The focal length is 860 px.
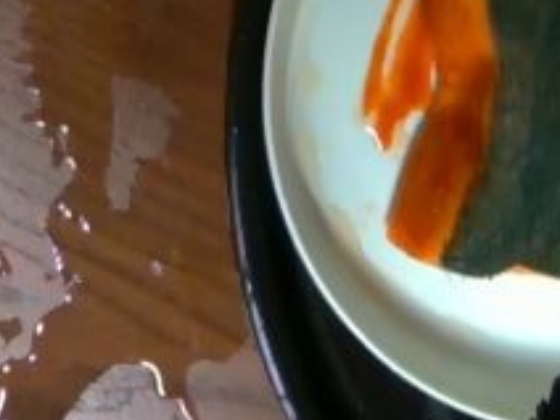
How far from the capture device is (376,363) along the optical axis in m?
0.24

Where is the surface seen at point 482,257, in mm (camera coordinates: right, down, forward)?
(45, 10, 200)

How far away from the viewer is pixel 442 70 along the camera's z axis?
213 mm

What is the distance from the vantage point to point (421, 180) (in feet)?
0.72

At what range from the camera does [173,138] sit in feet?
0.72

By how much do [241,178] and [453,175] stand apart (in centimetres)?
5.0

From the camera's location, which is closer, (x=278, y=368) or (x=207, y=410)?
(x=278, y=368)

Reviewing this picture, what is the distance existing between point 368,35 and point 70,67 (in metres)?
0.08

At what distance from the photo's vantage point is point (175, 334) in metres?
0.23

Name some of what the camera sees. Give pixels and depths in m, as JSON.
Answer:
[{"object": "sponge", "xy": [540, 88], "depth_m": 0.192}]

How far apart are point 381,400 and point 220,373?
0.144 feet

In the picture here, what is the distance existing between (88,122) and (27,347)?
0.06 m

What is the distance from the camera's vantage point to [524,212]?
198 millimetres

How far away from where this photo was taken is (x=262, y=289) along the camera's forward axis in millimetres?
213

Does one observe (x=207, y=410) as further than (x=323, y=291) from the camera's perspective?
Yes

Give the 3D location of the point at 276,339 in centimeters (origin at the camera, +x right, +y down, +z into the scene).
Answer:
(-0.2, 3.1, 21.6)

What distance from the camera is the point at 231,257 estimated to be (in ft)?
0.75
